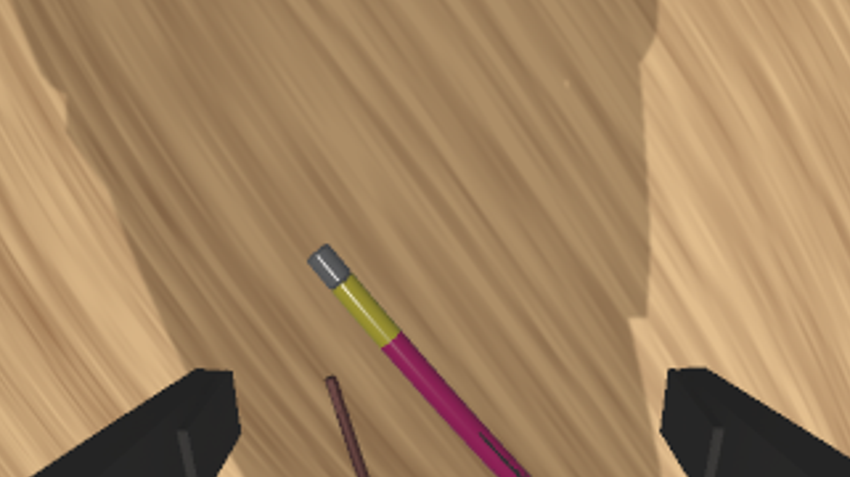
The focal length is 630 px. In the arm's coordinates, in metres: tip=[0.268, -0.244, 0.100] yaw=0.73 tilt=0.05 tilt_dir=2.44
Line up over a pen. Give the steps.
Pen: pixel (427, 380)
Spot straight below the gripper: (450, 359)
Offset right in the image ≈ -0.007 m
Offset up in the image ≈ -0.003 m
Image right, in the arm's axes = (cos(yaw), sin(yaw)) = (cos(0.73), sin(0.73)) = (0.745, 0.667)
Image up, in the arm's axes = (-sin(yaw), cos(yaw)) = (-0.667, 0.745)
Move = offset right × image right + offset up × image up = -0.007 × (0.745, 0.667) + (-0.003) × (-0.667, 0.745) = (-0.003, -0.007) m
Target = tip + move = (0.268, -0.244) + (-0.003, -0.007) = (0.265, -0.251) m
Length of the move = √((-0.003)² + (-0.007)²) = 0.008 m
Already lined up (within 0.02 m)? 0.008 < 0.02, so yes
